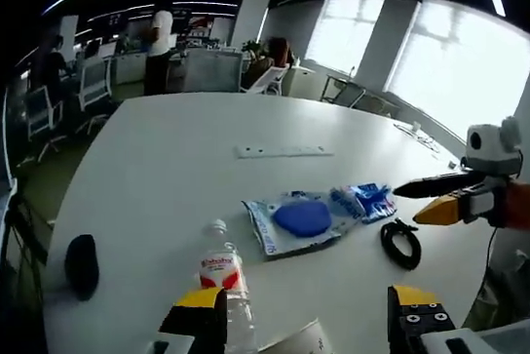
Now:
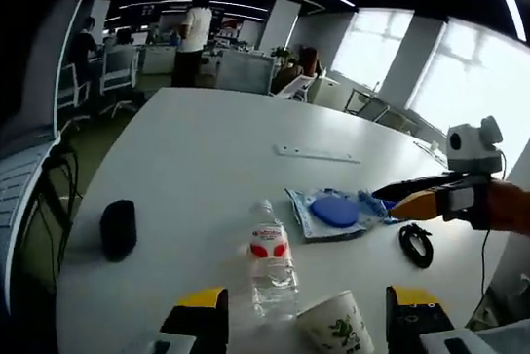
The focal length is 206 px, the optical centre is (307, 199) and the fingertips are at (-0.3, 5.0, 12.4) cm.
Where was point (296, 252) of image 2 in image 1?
[256, 274]
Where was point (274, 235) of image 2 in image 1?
[223, 264]
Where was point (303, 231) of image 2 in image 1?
[264, 248]
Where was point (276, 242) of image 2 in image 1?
[226, 272]
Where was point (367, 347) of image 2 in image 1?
out of view
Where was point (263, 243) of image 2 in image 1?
[211, 274]
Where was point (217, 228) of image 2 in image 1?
[173, 254]
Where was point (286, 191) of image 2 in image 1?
[244, 203]
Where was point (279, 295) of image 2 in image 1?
[236, 329]
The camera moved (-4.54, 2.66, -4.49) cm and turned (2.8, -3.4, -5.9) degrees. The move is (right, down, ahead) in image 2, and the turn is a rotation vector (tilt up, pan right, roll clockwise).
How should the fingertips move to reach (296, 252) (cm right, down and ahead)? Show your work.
Same point in image 1: (256, 274)
Lens distortion: small
Without the rotation = (256, 274) rotated by (-2.8, 3.4, 5.9) degrees = (260, 279)
Shift in x = 260 − 296 = -36 px
Pixels from centre = 260 − 307 = -47 px
Depth = (focal length × move right − pixels from centre × move ahead) ÷ shift = (206 × (-4.54) − (-47) × (-4.49)) ÷ (-36) = (-935.24 − 211.03) ÷ (-36) = -1146.27 ÷ (-36) = 31.8 cm
Right of the camera = (x − centre x) × depth ÷ focal length = (296 − 307) × 31.8 ÷ 206 = -1.7 cm
Down from the camera = (y − centre y) × depth ÷ focal length = (252 − 199) × 31.8 ÷ 206 = 8.2 cm
Offset = (right, down, depth) − fingertips = (-1.7, 8.2, 31.8) − (-0.3, 5.0, 12.4) = (-1.4, 3.2, 19.4) cm
Between the fingers? no
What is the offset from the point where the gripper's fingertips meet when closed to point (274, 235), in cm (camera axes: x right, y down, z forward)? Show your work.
Same point in image 1: (223, 264)
Lens distortion: too large to triangulate
Estimated depth ≈ 25.2 cm
Right of the camera ≈ -4.2 cm
Down from the camera ≈ 4.5 cm
Offset = (right, down, depth) − fingertips = (-4.2, 4.5, 25.2) − (-0.3, 5.0, 12.4) = (-3.9, -0.5, 12.8) cm
Between the fingers? no
